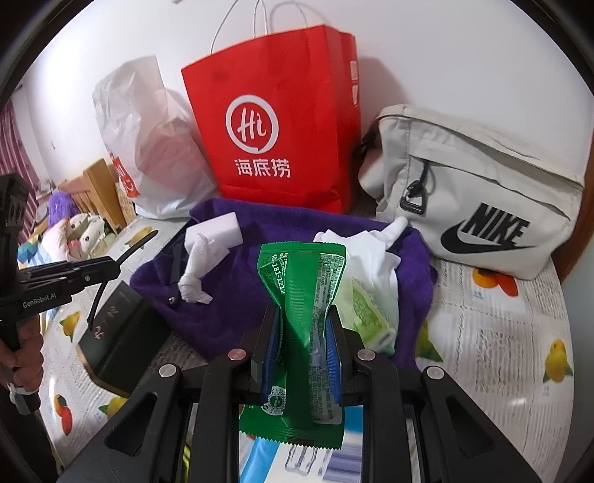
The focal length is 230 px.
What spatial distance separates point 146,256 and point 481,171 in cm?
51.5

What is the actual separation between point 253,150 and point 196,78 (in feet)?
0.493

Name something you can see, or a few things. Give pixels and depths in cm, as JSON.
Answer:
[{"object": "dark box", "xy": [119, 334], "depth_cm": 17.1}, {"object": "green snack packet", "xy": [303, 297], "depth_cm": 11.6}, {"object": "grey Nike pouch", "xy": [475, 208], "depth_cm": 19.9}]

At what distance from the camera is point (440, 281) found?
0.247 metres

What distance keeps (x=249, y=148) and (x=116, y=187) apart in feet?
2.672

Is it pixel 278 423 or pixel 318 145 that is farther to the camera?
pixel 318 145

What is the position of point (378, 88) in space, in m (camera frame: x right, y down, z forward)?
(0.118, -0.252, 0.269)

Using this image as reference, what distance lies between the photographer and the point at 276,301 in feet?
0.397

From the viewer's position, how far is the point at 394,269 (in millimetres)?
228

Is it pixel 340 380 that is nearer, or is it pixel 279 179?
pixel 340 380

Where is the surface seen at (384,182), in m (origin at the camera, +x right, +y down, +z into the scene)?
(0.106, -0.090, 0.270)

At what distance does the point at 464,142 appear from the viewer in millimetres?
182

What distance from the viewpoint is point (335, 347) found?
0.271ft

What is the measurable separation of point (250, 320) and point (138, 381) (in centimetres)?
16.8

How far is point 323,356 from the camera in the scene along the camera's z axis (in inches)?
3.80

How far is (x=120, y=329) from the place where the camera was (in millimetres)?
175

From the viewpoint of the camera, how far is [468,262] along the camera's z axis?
0.241m

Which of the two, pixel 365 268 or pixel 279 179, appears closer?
pixel 365 268
